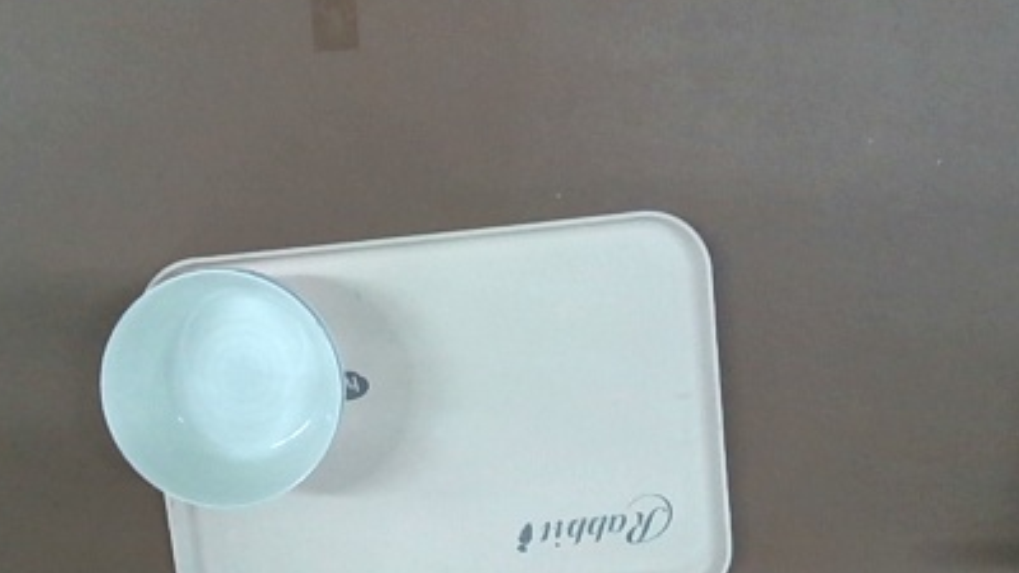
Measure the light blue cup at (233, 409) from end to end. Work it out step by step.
Real size: about 12.1 cm
Edge pixels: (168, 279), (276, 495)
Apparent size = sqrt((276 - 168)^2 + (495 - 279)^2) = 241 px
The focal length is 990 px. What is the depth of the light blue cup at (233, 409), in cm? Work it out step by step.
Distance = focal length * real size / apparent size = 990 * 12.1 / 241 = 49.7 cm
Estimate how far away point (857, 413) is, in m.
0.54
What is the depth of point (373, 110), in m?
0.52
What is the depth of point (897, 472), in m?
0.54
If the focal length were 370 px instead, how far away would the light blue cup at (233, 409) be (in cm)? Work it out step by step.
Distance = focal length * real size / apparent size = 370 * 12.1 / 241 = 18.6 cm
